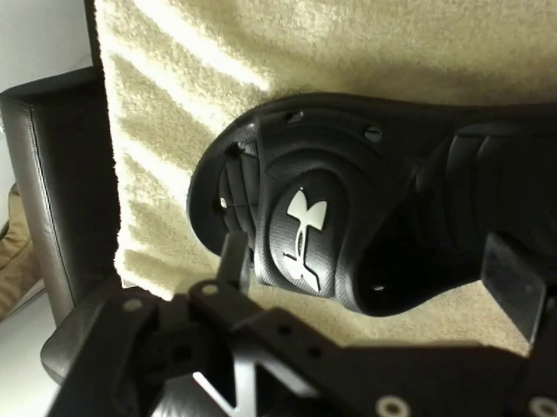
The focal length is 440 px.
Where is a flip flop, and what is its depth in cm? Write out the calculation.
Position in the image: (366, 186)
Endpoints: (424, 300), (427, 105)
Apparent span = √((427 − 424)² + (300 − 105)²) = 195 px
Actual span ≈ 10.0 cm
Distance from the camera = focal length × actual span ÷ apparent span = 440 × 10.0 ÷ 195 = 22.6 cm
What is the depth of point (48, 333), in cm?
130.1
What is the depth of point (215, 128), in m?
0.298
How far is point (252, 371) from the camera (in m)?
0.096
